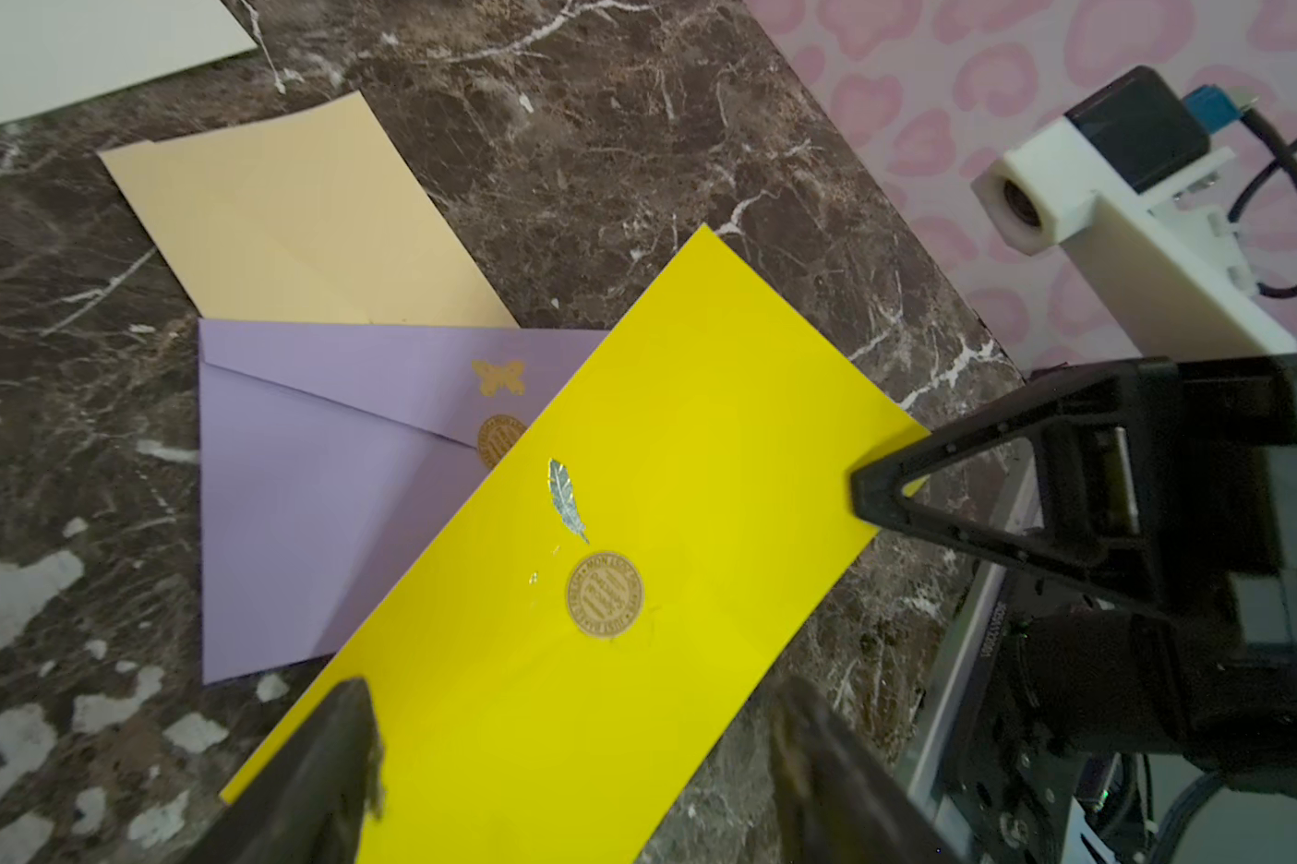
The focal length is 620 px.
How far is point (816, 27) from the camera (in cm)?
58.6
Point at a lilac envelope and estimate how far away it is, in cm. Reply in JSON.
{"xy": [346, 414], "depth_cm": 23.0}
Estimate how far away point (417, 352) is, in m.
0.254
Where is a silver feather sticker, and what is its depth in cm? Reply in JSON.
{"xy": [556, 468], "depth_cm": 20.4}
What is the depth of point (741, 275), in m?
0.218
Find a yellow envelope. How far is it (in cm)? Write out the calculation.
Pixel: (568, 649)
Edge pixels: (460, 511), (721, 732)
Size in pixels = √((721 − 460)² + (732 − 511)²) = 342 px
Physical size ≈ 11.1 cm
Distance = focal length × physical size / size in pixels = 620 × 11.1 / 342 = 20.1 cm
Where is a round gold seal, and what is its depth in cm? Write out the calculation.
Pixel: (605, 592)
Edge pixels: (567, 595), (643, 595)
Size in pixels = 643 − 567 = 76 px
Physical size ≈ 2.5 cm
Distance = focal length × physical size / size in pixels = 620 × 2.5 / 76 = 20.4 cm
